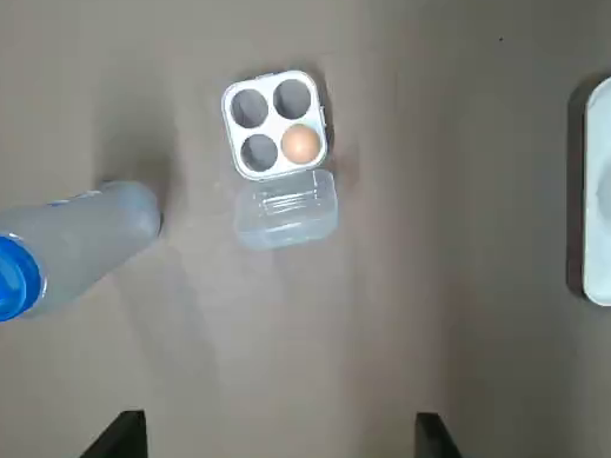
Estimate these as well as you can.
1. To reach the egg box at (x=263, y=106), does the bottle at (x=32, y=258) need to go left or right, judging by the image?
right
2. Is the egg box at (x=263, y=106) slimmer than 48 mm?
nope
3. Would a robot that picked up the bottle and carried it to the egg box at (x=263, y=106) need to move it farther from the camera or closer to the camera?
farther
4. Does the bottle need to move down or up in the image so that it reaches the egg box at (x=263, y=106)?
up
